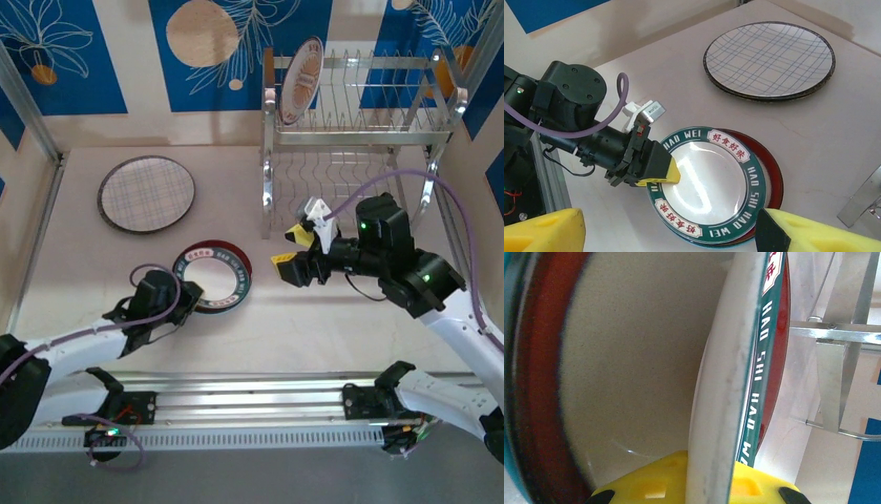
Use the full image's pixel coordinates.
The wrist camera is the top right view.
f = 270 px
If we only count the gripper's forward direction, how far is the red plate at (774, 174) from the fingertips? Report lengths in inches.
Roughly 10 in.
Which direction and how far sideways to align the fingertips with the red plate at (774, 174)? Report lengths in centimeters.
Maybe 16 cm right.
